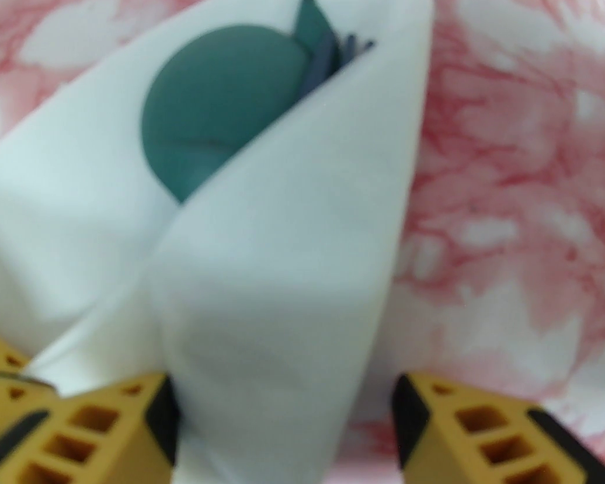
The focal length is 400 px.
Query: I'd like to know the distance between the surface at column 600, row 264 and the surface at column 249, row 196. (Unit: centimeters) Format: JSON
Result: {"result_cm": 10.6}
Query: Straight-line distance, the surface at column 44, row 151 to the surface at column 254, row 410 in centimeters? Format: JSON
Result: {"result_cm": 8.7}
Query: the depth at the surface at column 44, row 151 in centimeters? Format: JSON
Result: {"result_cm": 8.8}
